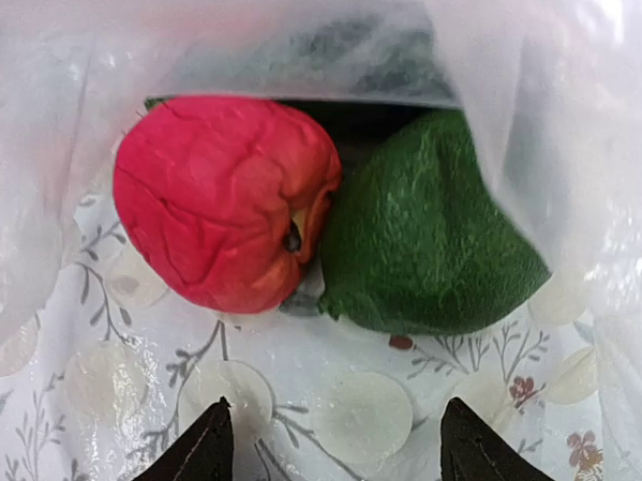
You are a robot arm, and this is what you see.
I'd like the distance from the camera to point 197,267. -> 0.084 m.
If I'm looking through this camera, how far away is point 113,255? -> 0.127 m.
Quick one: depth of point 413,341? -> 0.117 m.
what is distance between point 197,267 and point 413,341 -> 0.074 m.
